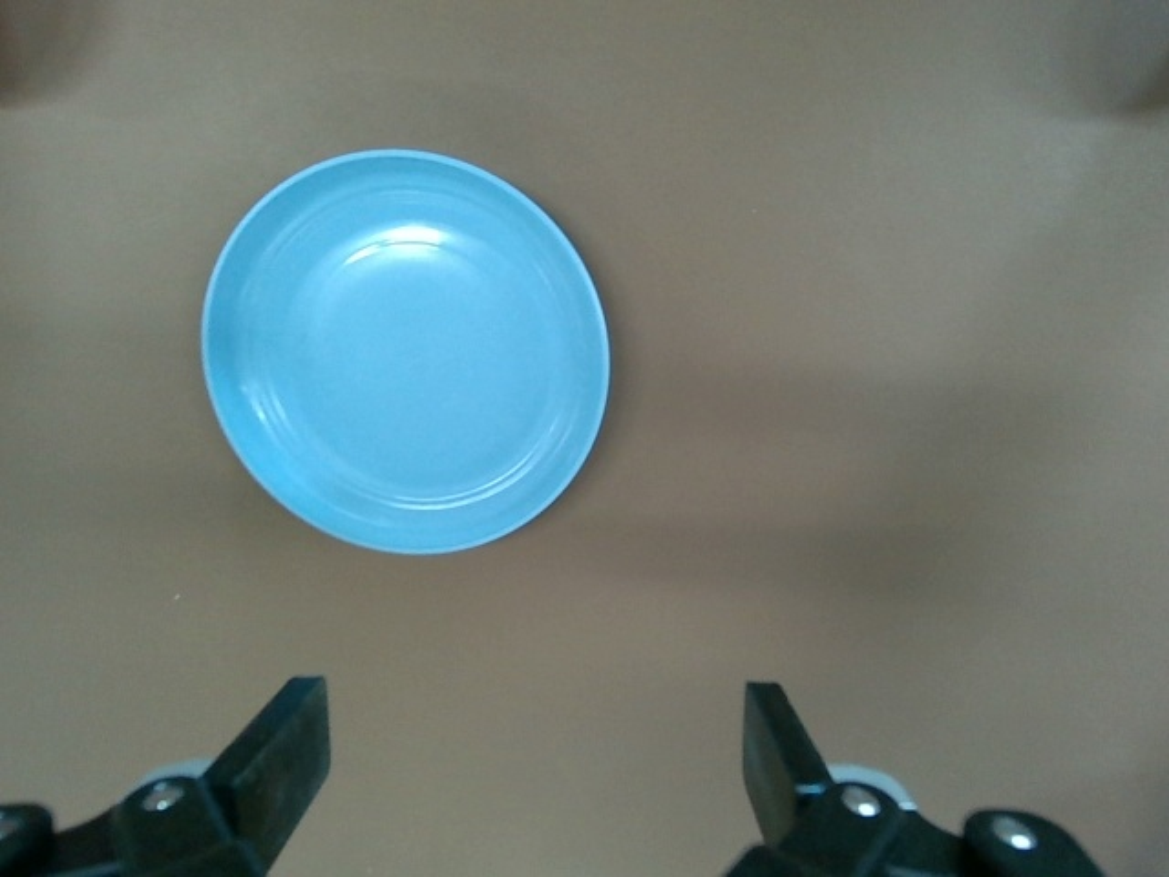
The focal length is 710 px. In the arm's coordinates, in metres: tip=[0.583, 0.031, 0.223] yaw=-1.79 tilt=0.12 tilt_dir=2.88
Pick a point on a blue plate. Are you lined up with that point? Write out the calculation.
Blue plate: at (408, 351)
Going straight down, the gripper lands at: (565, 461)
Gap right in the image: about -0.080 m
Gap up in the image: about 0.057 m
Image right, in the arm's axes = (cos(yaw), sin(yaw)) = (cos(-1.79), sin(-1.79)) = (-0.217, -0.976)
Image up, in the arm's axes = (-sin(yaw), cos(yaw)) = (0.976, -0.217)
Move = gap right * image right + gap up * image up = -0.080 * (-0.217, -0.976) + 0.057 * (0.976, -0.217) = (0.073, 0.066) m
Goal = tip + move = (0.583, 0.031) + (0.073, 0.066) = (0.656, 0.097) m
Length of the move = sqrt(0.073^2 + 0.066^2) = 0.098 m
Lined up (within 0.02 m)? 0.098 >= 0.02, so no
